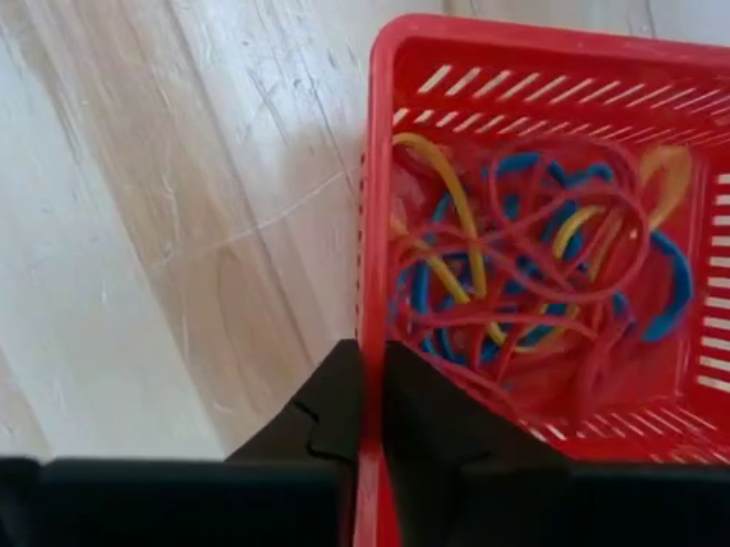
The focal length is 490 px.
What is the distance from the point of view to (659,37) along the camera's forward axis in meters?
0.176

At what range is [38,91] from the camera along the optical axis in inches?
4.89

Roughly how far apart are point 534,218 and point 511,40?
0.071 meters

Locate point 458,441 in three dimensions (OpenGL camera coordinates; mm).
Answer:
(12, -21, -64)

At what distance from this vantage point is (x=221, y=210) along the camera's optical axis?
14.1 centimetres

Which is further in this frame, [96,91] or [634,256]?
[634,256]

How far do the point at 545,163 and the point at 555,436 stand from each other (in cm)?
9.1

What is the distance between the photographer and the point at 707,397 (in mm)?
180

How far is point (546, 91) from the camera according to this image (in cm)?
12.3

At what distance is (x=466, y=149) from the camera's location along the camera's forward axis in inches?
6.07

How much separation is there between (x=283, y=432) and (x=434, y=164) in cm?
10.6

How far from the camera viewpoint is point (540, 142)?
0.517 feet

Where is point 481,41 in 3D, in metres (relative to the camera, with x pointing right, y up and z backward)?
(0.022, 0.044, -0.096)

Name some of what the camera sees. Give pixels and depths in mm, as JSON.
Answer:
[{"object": "red basket", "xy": [564, 228], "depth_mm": 164}]

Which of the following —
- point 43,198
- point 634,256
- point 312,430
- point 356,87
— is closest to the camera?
point 312,430

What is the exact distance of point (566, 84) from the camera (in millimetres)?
119

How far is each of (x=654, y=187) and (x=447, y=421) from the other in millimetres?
145

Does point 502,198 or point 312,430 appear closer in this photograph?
point 312,430
